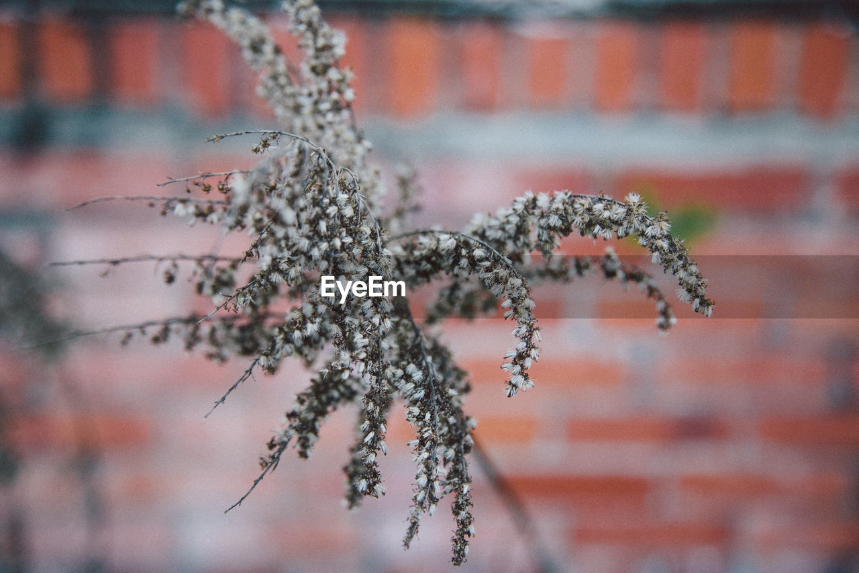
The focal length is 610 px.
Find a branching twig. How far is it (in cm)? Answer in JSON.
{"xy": [149, 258], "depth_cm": 32.7}
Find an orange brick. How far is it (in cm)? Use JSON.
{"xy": [723, 187], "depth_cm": 62.4}
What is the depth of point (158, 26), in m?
0.590
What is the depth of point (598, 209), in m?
0.299
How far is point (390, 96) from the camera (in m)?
0.614
